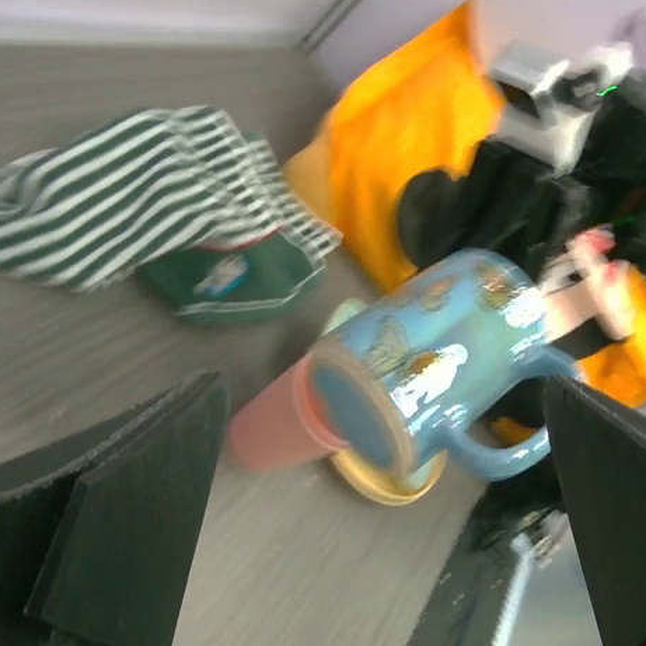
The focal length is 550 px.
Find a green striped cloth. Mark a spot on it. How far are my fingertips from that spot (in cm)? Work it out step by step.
Where the fingertips would meet: at (384, 380), depth ≈ 14.9 cm
Green striped cloth: at (168, 194), depth ≈ 47.8 cm
Forward = object depth - fingertip depth = 47.8 - 14.9 = 32.9 cm
Right of the fingertips ≈ -19.5 cm
Down from the fingertips ≈ -12.2 cm
Straight-line distance = sqrt(forward^2 + right^2 + down^2) = sqrt(32.9^2 + (-19.5)^2 + (-12.2)^2) = 40.1 cm
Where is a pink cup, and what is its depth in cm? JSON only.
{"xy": [278, 432], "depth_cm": 45.1}
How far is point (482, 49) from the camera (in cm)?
86.8
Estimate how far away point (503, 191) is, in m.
0.35
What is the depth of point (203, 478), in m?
0.13
